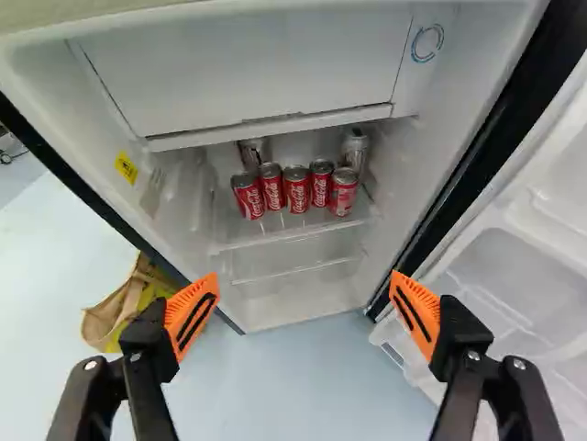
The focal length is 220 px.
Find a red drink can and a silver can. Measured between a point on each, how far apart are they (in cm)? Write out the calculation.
Red drink can: pixel (323, 167), depth: about 46.4 cm
Silver can: pixel (355, 141), depth: about 44.2 cm
Difference in the image plane: about 7.8 cm
Depth difference = 46.4 - 44.2 = 2.2 cm
Straight-line distance = sqrt(difference in the image plane^2 + depth difference^2) = sqrt(7.8^2 + 2.2^2) = 8.1 cm
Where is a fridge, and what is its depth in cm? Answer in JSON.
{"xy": [133, 98], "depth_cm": 22.6}
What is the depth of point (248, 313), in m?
0.735
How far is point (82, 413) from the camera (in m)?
0.080
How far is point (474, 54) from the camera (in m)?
0.222
